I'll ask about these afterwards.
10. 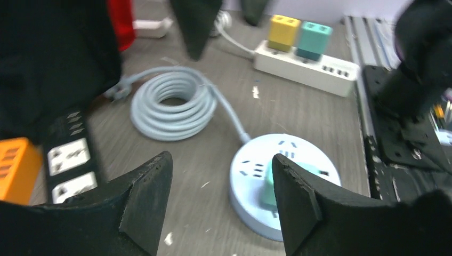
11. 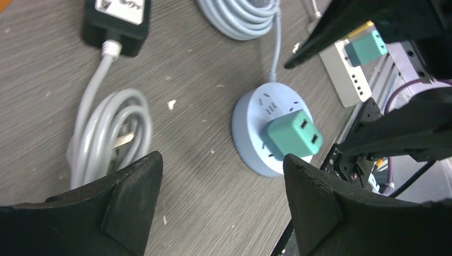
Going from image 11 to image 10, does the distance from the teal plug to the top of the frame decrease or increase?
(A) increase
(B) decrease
(B) decrease
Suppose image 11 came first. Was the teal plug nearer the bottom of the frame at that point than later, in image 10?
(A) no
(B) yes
(B) yes
